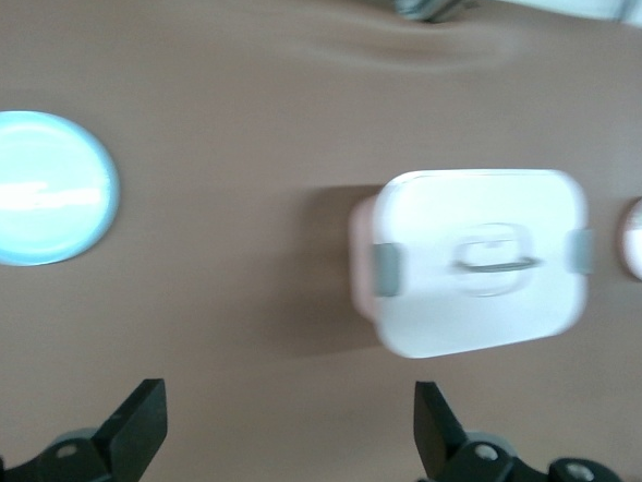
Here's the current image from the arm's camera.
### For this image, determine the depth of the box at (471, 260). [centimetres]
About 55.1 centimeters from the camera.

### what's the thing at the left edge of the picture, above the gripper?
a light blue plate

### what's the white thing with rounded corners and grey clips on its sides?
a lidded food container

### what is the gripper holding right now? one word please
nothing

